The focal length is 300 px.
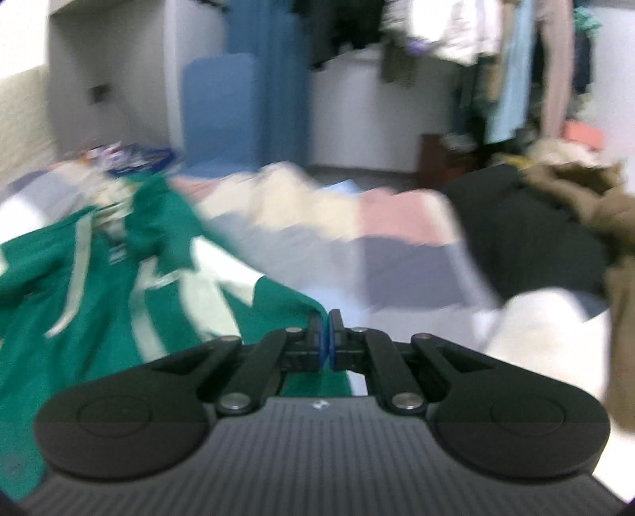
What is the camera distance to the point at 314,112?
84.22 inches

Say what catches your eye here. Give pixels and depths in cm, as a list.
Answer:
- hoodie [99, 301]: 38.2 cm

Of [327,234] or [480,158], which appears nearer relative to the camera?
[327,234]

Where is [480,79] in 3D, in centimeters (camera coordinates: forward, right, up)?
(116.4, 80.2, 85.6)

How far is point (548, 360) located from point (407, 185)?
2110 mm

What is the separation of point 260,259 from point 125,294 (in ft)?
0.82

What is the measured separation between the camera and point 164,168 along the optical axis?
126.2cm

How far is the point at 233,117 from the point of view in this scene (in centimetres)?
128.2

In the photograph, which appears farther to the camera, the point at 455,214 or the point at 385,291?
the point at 455,214

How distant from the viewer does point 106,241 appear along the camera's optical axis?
47.3cm

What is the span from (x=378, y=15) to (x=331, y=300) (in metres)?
1.44

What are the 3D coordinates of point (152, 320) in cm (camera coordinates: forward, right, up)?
(37.9, -25.4, -10.8)

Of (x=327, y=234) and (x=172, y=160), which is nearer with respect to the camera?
(x=327, y=234)

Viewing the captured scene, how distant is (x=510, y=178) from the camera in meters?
0.53

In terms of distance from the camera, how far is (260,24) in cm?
164.2

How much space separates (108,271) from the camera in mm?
438

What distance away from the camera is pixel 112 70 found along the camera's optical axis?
43.10 inches

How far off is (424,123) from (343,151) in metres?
0.70
